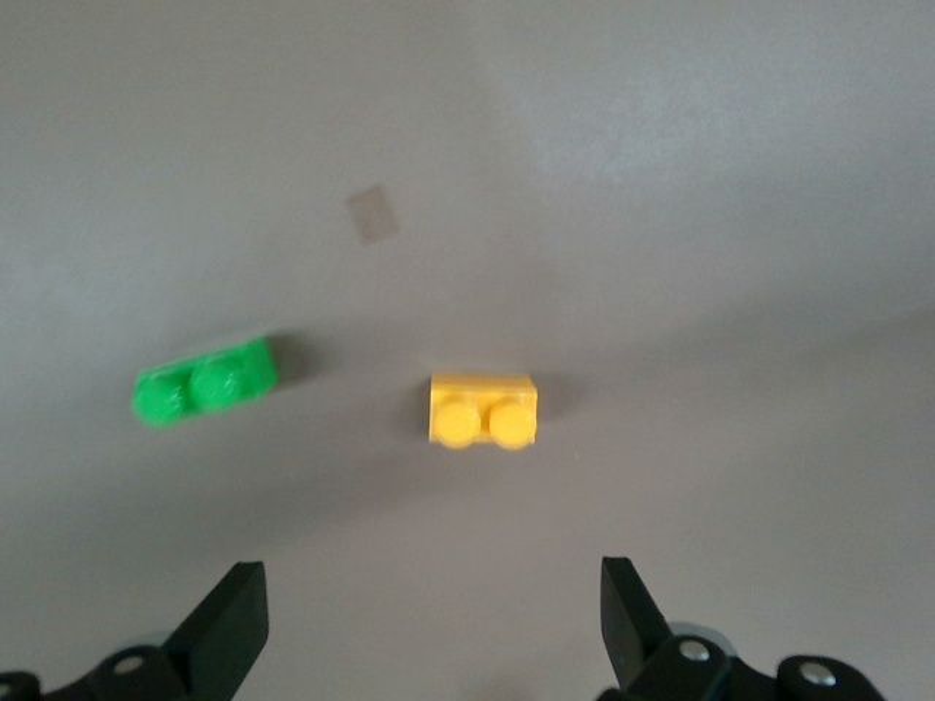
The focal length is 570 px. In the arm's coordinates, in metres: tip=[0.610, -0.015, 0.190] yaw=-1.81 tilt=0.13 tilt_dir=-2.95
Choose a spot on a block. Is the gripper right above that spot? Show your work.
Block: at (472, 408)
Where the gripper would land: (438, 408)
Gap right in the picture ≈ 0.020 m
Gap up in the picture ≈ 0.000 m
Picture right, in the arm's axes = (cos(yaw), sin(yaw)) = (cos(-1.81), sin(-1.81)) = (-0.237, -0.972)
Picture up, in the arm's axes = (-sin(yaw), cos(yaw)) = (0.972, -0.237)
Move = gap right * picture right + gap up * picture up = 0.020 * (-0.237, -0.972) + 0.000 * (0.972, -0.237) = (-0.005, -0.019) m
New position = tip + move = (0.610, -0.015) + (-0.005, -0.019) = (0.605, -0.034) m
Length of the move = sqrt((-0.005)^2 + (-0.019)^2) = 0.01965 m
Lined up (within 0.02 m)? 0.01965 < 0.02, so yes
